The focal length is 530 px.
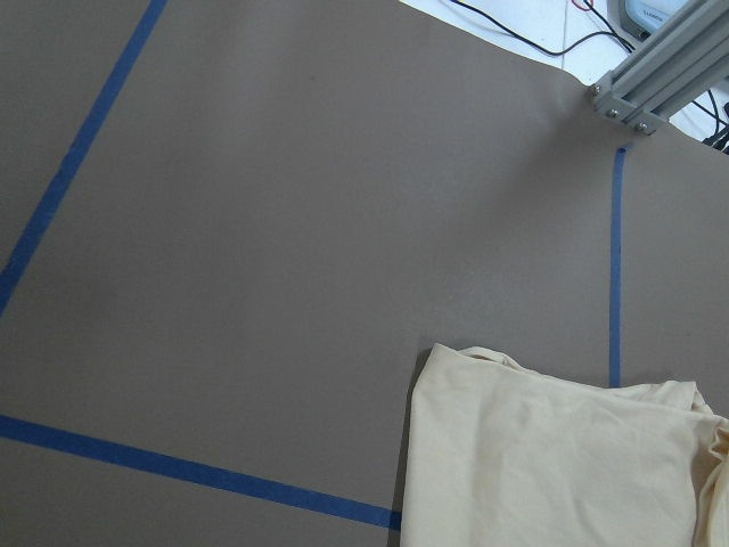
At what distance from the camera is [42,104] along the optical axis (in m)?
0.32

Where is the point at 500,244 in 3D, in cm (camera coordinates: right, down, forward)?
(10.2, -2.4, 40.0)

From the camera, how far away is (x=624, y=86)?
454mm

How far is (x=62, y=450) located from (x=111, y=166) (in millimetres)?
165

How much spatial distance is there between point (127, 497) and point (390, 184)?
0.26 m

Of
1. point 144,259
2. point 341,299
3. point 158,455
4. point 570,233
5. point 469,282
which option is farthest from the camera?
point 570,233

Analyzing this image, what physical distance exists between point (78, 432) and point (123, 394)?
0.090 feet

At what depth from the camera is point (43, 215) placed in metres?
0.30

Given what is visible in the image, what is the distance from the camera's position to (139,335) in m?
0.30

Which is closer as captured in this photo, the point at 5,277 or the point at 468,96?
the point at 5,277

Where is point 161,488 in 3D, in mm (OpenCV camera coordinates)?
(-106, 110, 274)

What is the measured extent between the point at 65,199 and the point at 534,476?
327mm

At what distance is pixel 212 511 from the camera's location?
278mm

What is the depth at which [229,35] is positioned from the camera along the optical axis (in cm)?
38.4

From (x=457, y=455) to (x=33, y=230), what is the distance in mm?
279

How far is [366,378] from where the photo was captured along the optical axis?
0.33 metres

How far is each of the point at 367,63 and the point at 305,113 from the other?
0.08m

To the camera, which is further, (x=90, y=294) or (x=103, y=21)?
(x=103, y=21)

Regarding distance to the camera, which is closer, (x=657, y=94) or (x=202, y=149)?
(x=202, y=149)

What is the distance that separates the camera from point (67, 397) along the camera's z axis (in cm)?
27.4

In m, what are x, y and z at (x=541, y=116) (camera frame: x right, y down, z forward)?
(0.154, -0.139, 0.461)

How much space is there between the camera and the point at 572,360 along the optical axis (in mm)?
389

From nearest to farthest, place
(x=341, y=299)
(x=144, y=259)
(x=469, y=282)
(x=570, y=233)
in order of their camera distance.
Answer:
(x=144, y=259) → (x=341, y=299) → (x=469, y=282) → (x=570, y=233)
